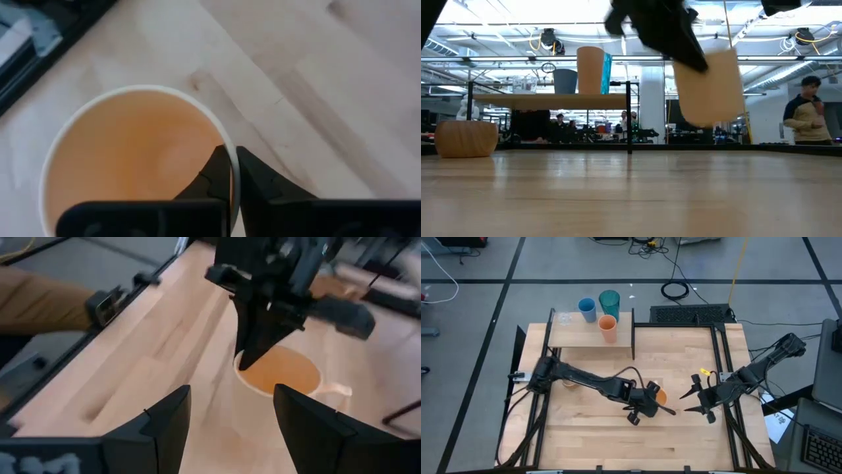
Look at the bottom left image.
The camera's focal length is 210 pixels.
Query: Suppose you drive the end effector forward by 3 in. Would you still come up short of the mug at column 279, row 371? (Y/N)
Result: Y.
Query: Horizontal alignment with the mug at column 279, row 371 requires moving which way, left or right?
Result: Right.
